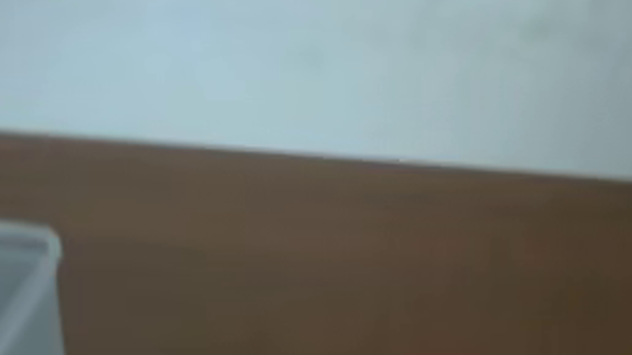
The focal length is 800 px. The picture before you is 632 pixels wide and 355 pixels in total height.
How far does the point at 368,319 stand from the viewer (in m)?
0.537

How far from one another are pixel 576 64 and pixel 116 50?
39.9 centimetres

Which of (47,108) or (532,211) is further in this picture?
(47,108)

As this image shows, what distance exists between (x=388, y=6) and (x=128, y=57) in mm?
234

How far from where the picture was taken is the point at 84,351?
50.8 cm

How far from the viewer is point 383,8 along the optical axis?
66.2 cm

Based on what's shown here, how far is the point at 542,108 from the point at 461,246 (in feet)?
0.523

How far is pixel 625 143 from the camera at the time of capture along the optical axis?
693 millimetres

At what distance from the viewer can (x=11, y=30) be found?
71.7 centimetres

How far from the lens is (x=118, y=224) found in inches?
24.97

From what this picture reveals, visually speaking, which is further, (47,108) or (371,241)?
(47,108)

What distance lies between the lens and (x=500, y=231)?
63.2 centimetres

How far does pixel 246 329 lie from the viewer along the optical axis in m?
0.528

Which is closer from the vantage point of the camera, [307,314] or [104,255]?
[307,314]

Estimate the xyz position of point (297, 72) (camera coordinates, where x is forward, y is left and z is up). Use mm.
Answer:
(700, 15, 91)

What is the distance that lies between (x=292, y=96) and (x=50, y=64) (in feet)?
0.723

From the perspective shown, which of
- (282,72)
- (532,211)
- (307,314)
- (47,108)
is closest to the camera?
(307,314)

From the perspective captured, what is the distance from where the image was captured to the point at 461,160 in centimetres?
72.2

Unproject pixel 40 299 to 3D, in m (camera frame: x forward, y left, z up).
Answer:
(0.405, 0.138, -0.062)

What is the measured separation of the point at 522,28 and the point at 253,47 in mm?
229

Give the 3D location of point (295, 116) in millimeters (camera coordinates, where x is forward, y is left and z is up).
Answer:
(721, 18, 55)

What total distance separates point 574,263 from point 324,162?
24.0 centimetres

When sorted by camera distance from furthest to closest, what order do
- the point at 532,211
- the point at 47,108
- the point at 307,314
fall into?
the point at 47,108, the point at 532,211, the point at 307,314
